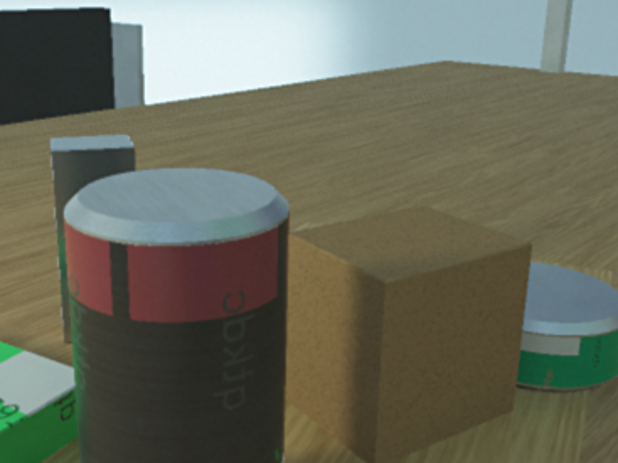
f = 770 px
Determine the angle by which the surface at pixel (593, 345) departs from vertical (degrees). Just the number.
0
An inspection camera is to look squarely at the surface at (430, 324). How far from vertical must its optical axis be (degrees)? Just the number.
90
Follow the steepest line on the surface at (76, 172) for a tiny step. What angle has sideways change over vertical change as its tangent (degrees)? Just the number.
0
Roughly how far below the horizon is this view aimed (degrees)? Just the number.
19
